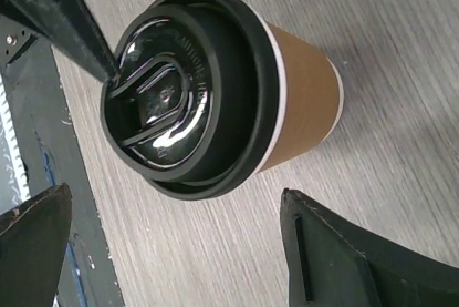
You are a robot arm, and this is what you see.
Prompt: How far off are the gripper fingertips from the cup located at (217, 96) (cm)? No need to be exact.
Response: 4

